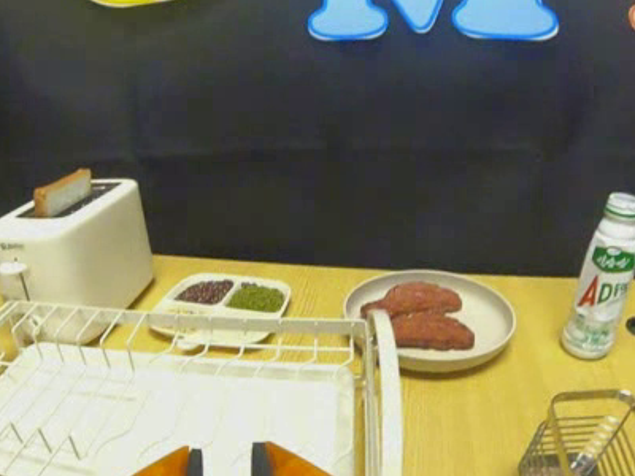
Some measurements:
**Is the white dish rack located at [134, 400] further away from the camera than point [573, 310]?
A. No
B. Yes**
A. No

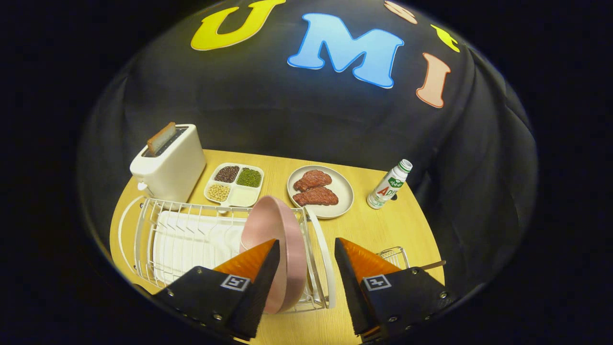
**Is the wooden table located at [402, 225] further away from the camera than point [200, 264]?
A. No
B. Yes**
B. Yes

